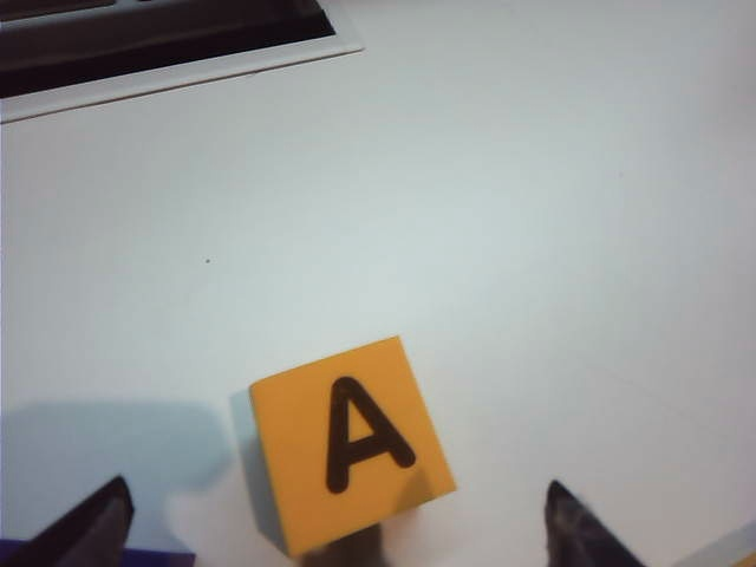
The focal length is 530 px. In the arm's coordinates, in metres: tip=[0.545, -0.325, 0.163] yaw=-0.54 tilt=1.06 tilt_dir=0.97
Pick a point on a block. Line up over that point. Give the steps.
Block: pixel (351, 443)
Going straight down, the gripper lands at: (324, 538)
Gap right in the image ≈ 0.005 m
Gap up in the image ≈ 0.025 m
Image right, in the arm's axes = (cos(yaw), sin(yaw)) = (cos(-0.54), sin(-0.54)) = (0.858, -0.514)
Image up, in the arm's axes = (-sin(yaw), cos(yaw)) = (0.514, 0.858)
Move = gap right * image right + gap up * image up = 0.005 * (0.858, -0.514) + 0.025 * (0.514, 0.858) = (0.017, 0.019) m
New position = tip + move = (0.545, -0.325) + (0.017, 0.019) = (0.562, -0.306) m
Distance to move = sqrt(0.017^2 + 0.019^2) = 0.025 m
Already lined up (within 0.02 m)? 0.025 >= 0.02, so no
